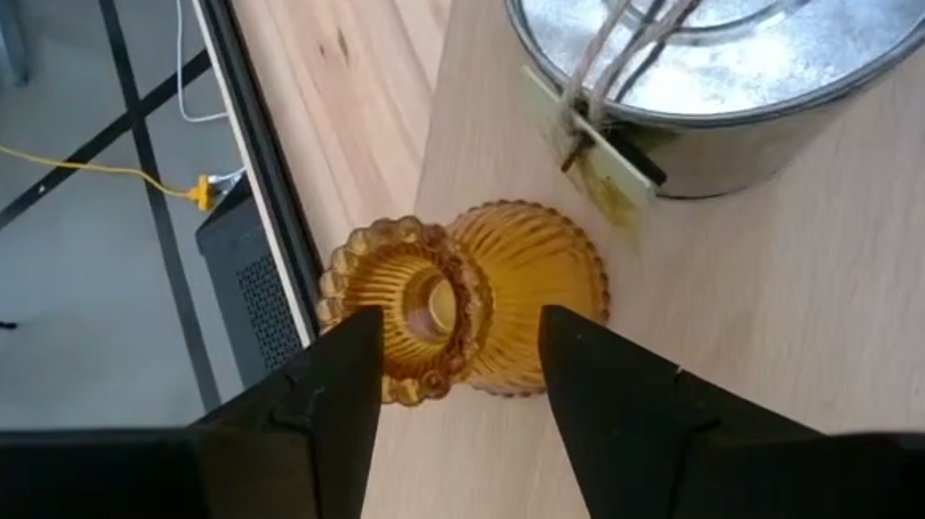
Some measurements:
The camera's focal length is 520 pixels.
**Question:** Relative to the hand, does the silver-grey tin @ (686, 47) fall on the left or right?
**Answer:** Right

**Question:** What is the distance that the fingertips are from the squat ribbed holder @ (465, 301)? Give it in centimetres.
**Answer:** 0.7 cm

